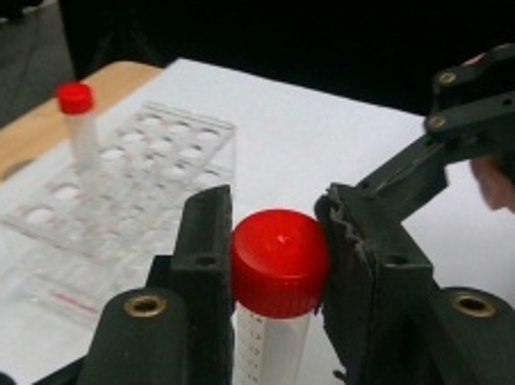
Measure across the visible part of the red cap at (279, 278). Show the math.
Real size ≈ 1.9 cm
Edges: (279, 210), (279, 317)
Apparent size = 317 − 210 = 107 px
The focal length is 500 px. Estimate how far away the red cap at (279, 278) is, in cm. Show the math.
Distance from the camera = focal length × real size ÷ apparent size = 500 × 1.9 ÷ 107 = 8.9 cm
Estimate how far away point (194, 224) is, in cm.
9.0
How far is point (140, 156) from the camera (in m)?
0.338
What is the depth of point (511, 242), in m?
0.371
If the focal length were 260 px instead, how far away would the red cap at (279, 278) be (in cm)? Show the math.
Distance from the camera = focal length × real size ÷ apparent size = 260 × 1.9 ÷ 107 = 4.6 cm
